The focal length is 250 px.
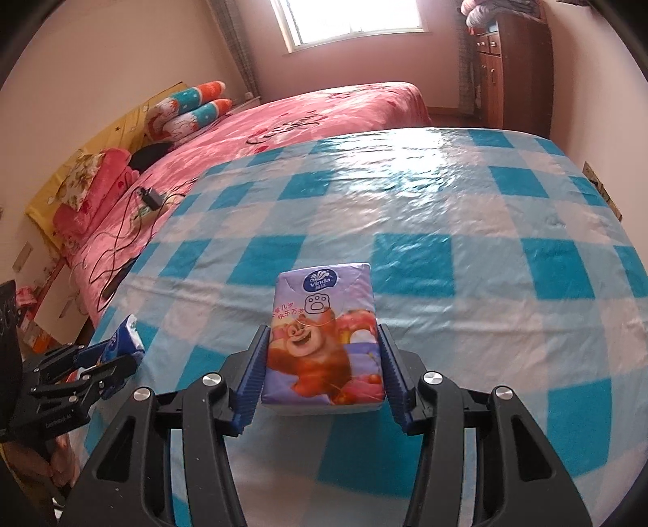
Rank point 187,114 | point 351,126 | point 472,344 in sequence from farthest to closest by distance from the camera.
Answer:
1. point 187,114
2. point 351,126
3. point 472,344

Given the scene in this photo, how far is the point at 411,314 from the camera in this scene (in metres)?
0.136

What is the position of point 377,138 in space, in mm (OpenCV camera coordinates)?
(71, -181, 310)

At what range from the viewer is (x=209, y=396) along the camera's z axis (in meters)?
0.064

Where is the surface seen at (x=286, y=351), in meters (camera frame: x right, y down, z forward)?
(-0.017, 0.036, 0.103)

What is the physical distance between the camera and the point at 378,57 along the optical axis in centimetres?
167.5

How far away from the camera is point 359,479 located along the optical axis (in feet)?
0.277

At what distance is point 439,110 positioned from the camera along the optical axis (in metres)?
1.836

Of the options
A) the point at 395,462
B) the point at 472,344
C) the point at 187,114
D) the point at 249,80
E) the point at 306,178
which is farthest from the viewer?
the point at 249,80

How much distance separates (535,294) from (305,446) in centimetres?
16.0

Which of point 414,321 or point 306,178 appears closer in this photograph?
point 414,321

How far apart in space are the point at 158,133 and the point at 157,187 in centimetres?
116.6

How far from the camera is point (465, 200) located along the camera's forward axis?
7.32 inches

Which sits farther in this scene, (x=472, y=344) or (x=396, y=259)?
(x=396, y=259)

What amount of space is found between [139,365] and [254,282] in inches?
5.11

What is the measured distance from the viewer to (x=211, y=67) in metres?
1.894

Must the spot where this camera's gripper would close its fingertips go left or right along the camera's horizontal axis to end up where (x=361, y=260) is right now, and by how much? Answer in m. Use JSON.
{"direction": "right", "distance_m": 0.023}

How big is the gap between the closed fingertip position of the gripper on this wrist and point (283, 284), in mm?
36

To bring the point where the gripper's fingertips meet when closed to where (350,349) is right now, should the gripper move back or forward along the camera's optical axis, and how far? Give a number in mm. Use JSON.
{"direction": "back", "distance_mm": 32}

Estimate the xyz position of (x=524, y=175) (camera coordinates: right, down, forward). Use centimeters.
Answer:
(20.8, -9.8, 18.7)

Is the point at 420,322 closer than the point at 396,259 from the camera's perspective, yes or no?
Yes

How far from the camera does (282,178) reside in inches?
11.63

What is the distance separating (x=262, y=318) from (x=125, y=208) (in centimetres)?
130.7

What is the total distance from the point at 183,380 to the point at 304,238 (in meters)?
0.147

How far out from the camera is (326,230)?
0.669 ft

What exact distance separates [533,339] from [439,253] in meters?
0.086

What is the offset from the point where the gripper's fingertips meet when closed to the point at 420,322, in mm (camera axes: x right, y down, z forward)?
(52, -6, 2)
